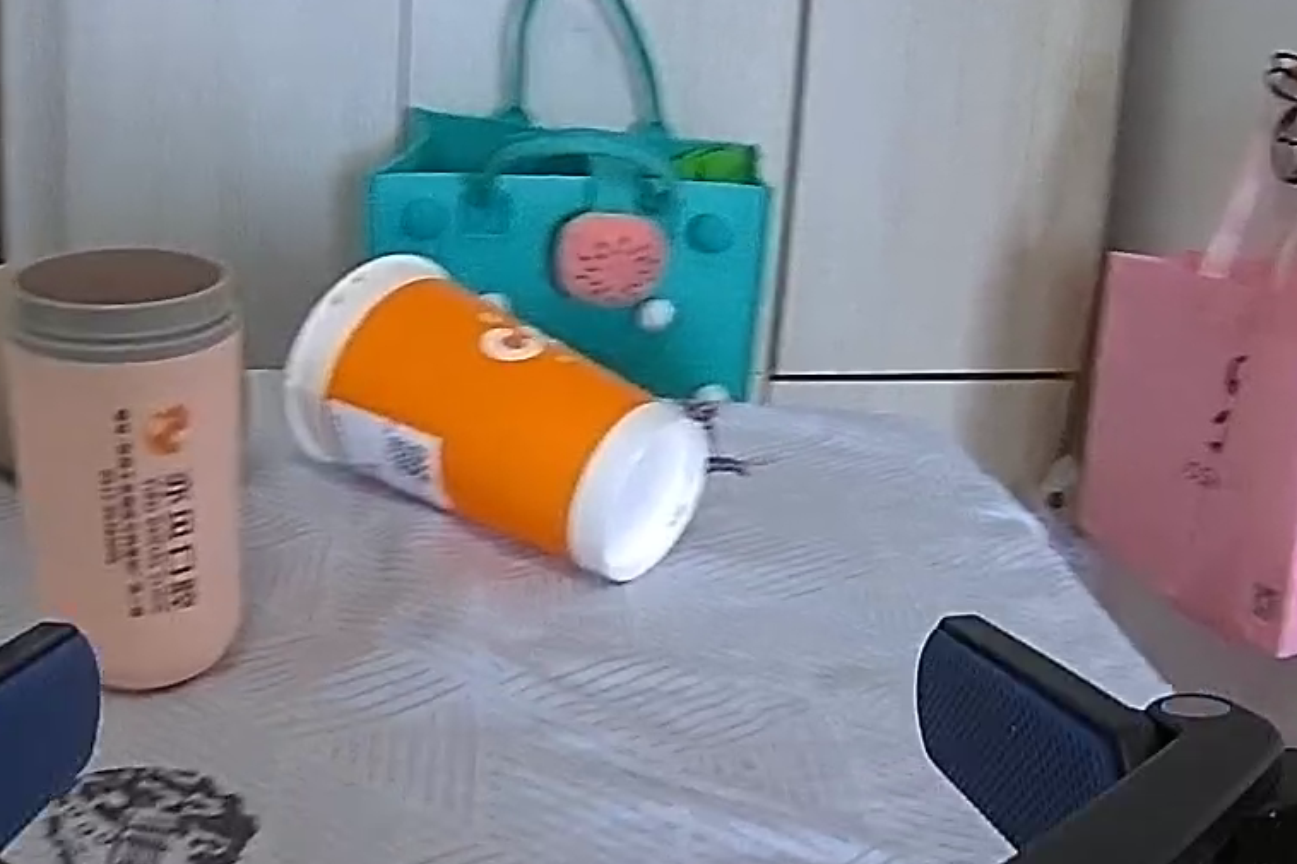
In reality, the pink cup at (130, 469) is 60 mm wide.
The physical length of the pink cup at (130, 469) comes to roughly 121 mm.
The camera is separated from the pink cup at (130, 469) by 308 mm.
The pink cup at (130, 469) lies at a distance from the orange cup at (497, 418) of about 146 mm.
